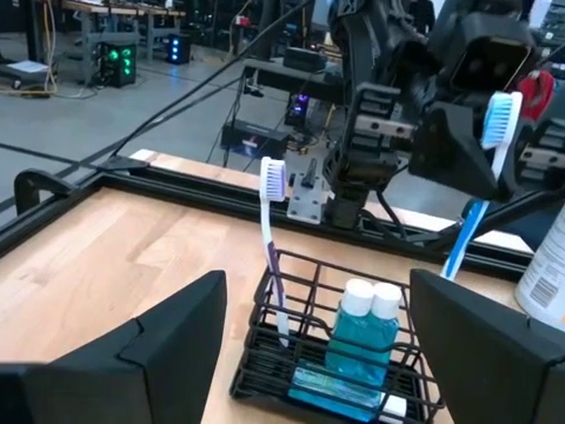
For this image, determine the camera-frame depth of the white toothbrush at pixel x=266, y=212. 27.1 centimetres
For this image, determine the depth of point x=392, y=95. 28.7 centimetres
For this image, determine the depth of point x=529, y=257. 58.9 centimetres
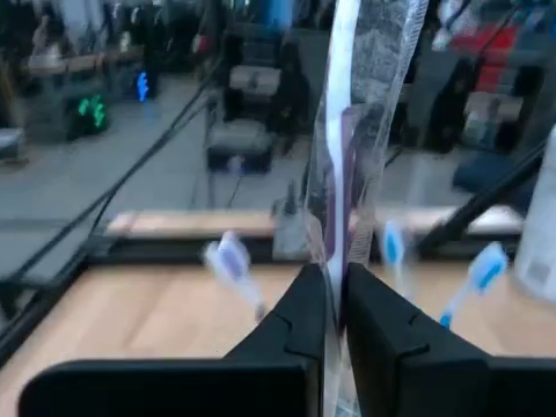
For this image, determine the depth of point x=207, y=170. 328.6 centimetres
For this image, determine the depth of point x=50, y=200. 291.5 centimetres
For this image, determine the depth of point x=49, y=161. 377.6 centimetres
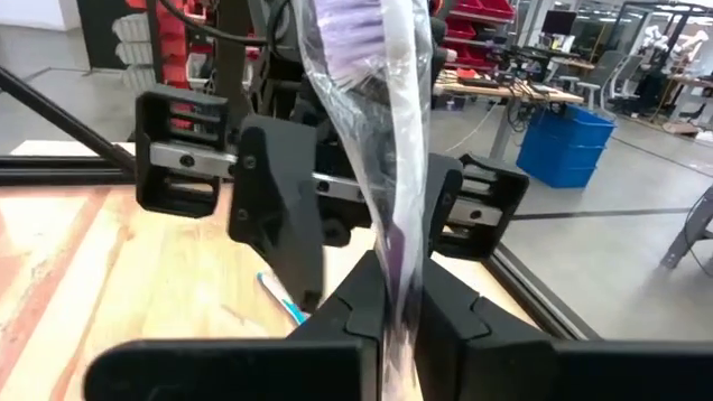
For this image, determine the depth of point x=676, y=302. 194.2 centimetres
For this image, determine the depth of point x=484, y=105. 526.5 centimetres
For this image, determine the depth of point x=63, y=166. 58.4 centimetres
